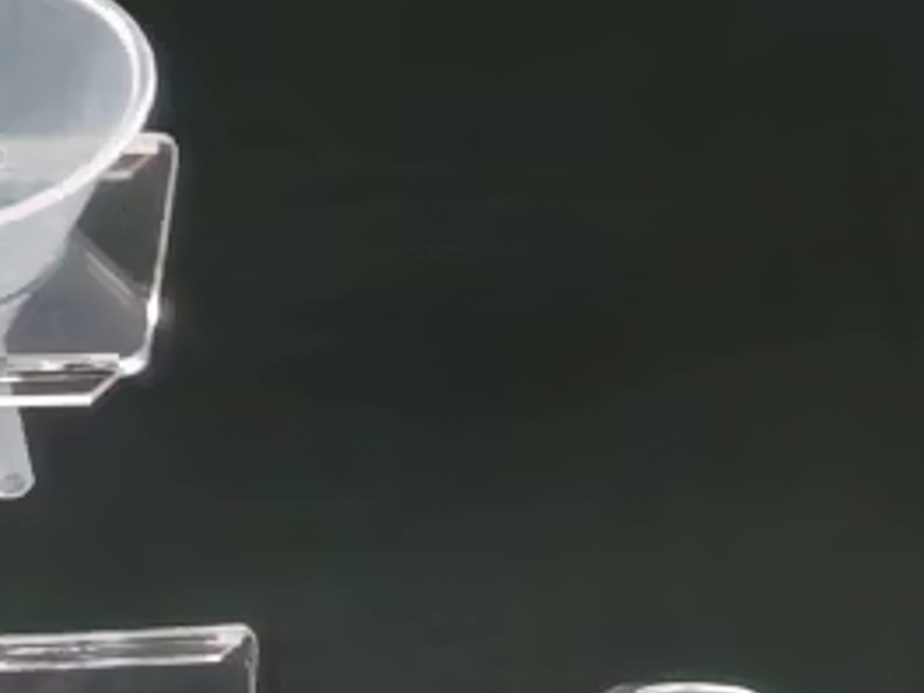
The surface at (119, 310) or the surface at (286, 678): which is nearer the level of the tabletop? the surface at (286, 678)
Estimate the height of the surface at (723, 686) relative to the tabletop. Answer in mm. 17 mm
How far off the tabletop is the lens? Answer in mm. 470 mm
